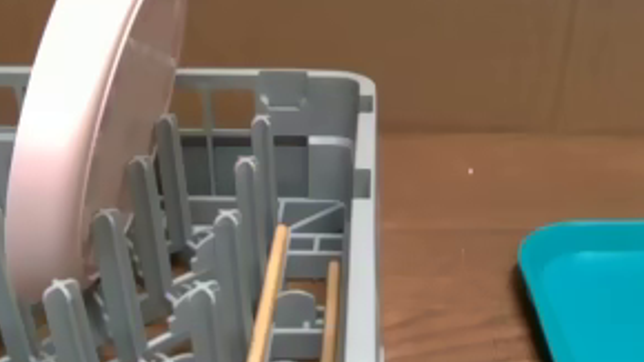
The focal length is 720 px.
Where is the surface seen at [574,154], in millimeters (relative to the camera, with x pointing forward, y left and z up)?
(580, -205, 21)

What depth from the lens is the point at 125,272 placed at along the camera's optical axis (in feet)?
1.048

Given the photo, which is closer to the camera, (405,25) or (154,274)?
(154,274)

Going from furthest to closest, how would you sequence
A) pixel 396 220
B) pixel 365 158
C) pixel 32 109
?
pixel 396 220
pixel 365 158
pixel 32 109

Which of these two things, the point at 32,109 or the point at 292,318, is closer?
the point at 32,109

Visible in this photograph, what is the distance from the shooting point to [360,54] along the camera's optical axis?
23.48 inches

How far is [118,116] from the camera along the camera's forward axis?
295 millimetres

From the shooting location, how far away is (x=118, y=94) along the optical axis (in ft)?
0.929

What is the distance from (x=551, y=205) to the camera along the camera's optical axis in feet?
1.654

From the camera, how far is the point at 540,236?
0.434 m

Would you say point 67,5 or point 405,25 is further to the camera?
point 405,25

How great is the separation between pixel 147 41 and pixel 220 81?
13.7 cm

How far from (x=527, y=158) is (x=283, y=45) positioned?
217mm

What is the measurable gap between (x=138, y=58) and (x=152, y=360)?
0.142 meters

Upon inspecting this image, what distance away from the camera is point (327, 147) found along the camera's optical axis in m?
0.453

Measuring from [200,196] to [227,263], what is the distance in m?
0.174

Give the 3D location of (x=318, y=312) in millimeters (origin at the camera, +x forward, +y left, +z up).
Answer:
(362, 1, -66)

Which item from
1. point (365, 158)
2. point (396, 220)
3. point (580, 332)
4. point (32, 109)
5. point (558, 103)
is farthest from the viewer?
point (558, 103)

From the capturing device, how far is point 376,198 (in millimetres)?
301

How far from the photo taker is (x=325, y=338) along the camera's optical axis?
0.339 meters

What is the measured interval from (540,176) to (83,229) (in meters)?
0.369

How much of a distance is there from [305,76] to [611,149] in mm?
289

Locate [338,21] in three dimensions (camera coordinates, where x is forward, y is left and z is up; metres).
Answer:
(0.584, -0.014, 0.127)
